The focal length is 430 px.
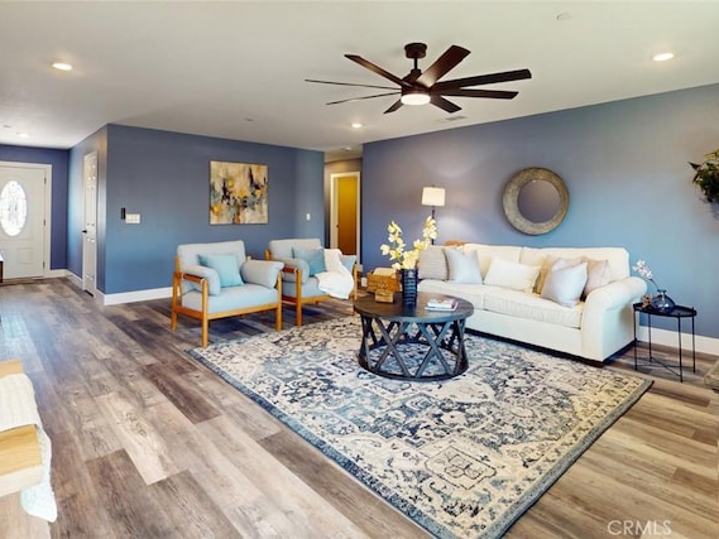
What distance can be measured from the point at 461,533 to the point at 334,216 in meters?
8.27

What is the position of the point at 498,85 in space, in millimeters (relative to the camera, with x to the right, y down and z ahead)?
(1327, -1760, 4065)

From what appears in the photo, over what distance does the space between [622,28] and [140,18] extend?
307cm

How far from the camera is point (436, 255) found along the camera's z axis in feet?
16.3

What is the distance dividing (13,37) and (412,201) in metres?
4.79

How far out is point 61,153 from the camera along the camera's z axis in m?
8.24

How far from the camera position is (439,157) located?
20.1ft

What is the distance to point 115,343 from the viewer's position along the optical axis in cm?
417

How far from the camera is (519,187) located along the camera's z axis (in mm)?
5228

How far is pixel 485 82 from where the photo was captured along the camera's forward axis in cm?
276

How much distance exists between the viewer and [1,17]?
2733 mm

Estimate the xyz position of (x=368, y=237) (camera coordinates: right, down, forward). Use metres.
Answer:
(0.15, -0.53, 7.18)

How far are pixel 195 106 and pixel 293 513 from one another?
4.41m

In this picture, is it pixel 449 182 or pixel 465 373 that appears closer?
pixel 465 373

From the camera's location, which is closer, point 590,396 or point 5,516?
point 5,516

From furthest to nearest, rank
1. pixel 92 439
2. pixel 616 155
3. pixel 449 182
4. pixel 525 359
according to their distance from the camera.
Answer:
pixel 449 182 → pixel 616 155 → pixel 525 359 → pixel 92 439

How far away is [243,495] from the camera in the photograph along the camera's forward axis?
1940 mm

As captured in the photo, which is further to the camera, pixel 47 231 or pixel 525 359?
pixel 47 231

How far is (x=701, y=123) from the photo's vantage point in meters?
3.90

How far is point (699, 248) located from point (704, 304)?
54 centimetres

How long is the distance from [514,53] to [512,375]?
96.6 inches

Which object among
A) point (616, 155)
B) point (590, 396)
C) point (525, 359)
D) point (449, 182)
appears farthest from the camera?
point (449, 182)

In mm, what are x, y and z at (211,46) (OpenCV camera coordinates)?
(-1059, -1606, 3112)
